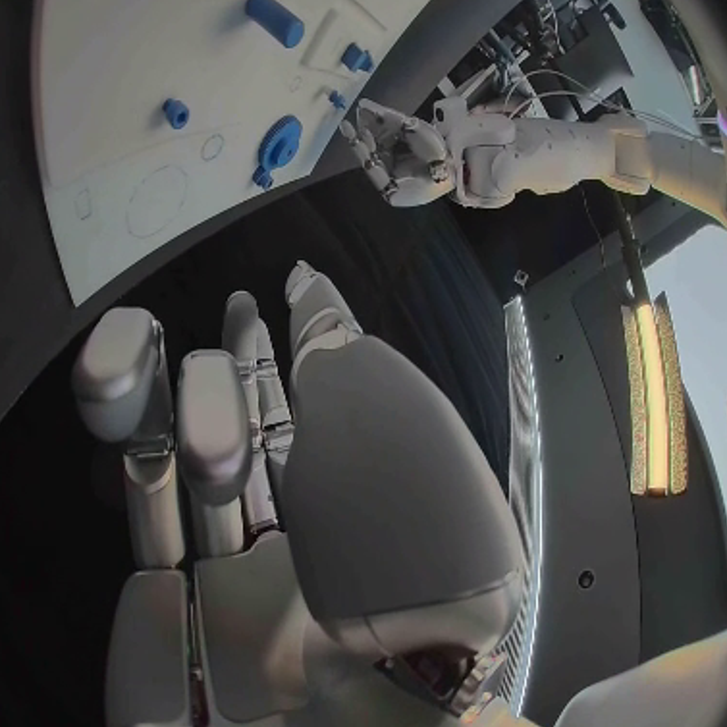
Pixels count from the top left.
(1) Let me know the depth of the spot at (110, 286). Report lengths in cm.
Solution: The spot at (110, 286) sits about 17.6 cm away.
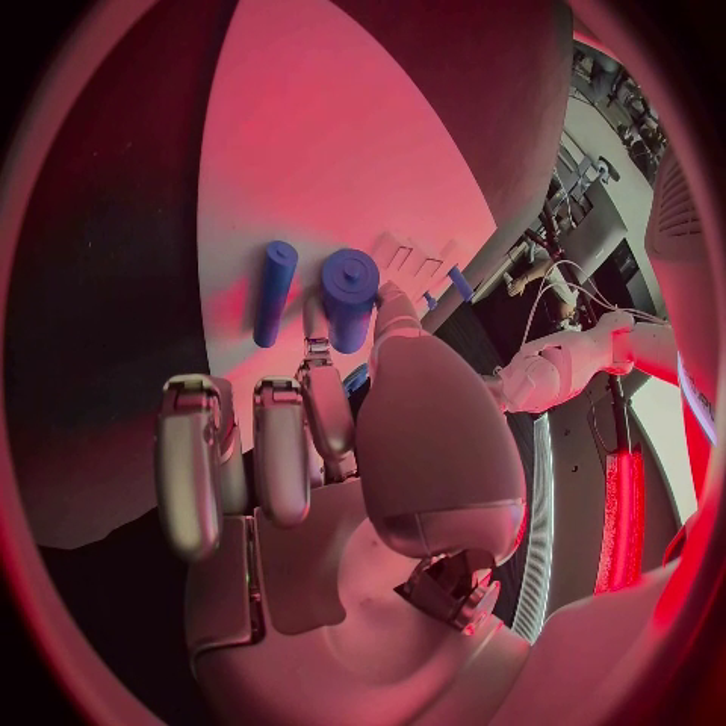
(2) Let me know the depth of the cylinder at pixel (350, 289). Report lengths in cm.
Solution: The cylinder at pixel (350, 289) sits about 11.3 cm away.
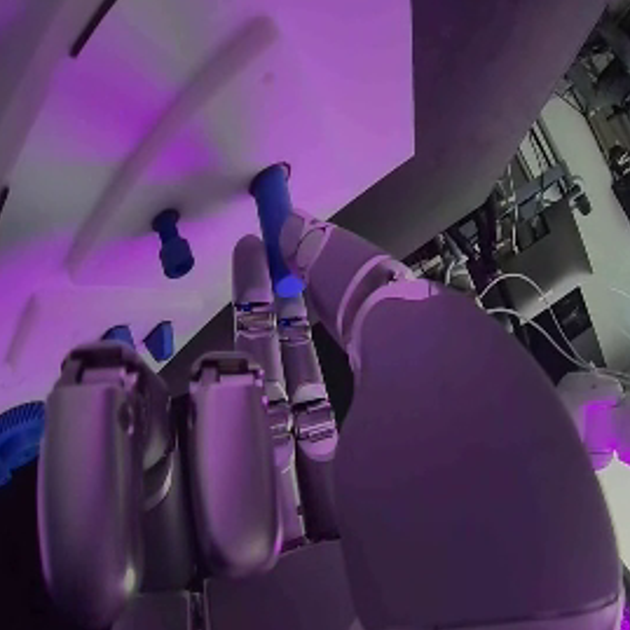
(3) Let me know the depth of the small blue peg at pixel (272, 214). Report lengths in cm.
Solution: The small blue peg at pixel (272, 214) sits about 13.7 cm away.
